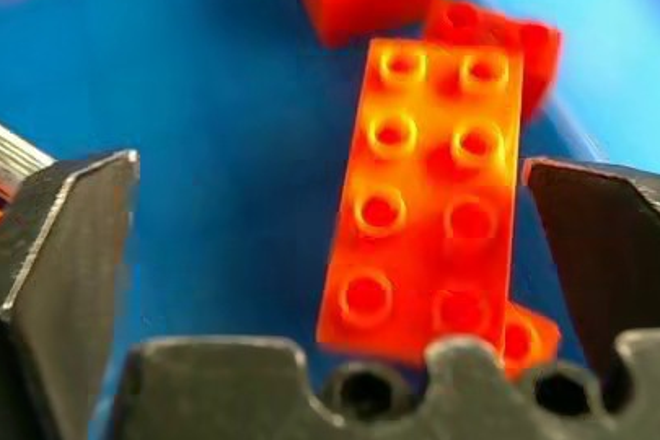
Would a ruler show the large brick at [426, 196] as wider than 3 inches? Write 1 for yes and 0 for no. 0
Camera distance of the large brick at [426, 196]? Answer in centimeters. 10.6 centimeters
